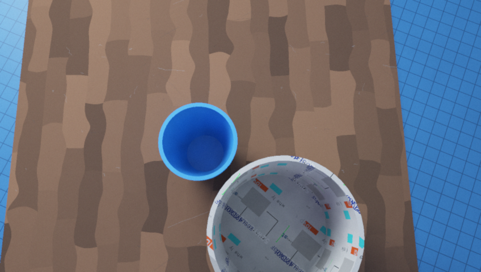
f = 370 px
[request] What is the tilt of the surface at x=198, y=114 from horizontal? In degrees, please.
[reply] 83 degrees
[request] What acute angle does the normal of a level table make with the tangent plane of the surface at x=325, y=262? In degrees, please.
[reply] 1 degree
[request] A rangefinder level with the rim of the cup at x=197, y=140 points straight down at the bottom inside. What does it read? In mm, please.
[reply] 56 mm
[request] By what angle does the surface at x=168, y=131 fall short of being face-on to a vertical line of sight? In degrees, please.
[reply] 85 degrees
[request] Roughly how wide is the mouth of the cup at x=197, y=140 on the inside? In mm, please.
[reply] 48 mm
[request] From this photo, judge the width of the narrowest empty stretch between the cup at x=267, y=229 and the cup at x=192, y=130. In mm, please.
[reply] 9 mm
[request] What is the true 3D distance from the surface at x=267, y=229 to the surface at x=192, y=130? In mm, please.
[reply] 98 mm
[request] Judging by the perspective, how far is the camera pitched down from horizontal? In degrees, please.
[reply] 79 degrees
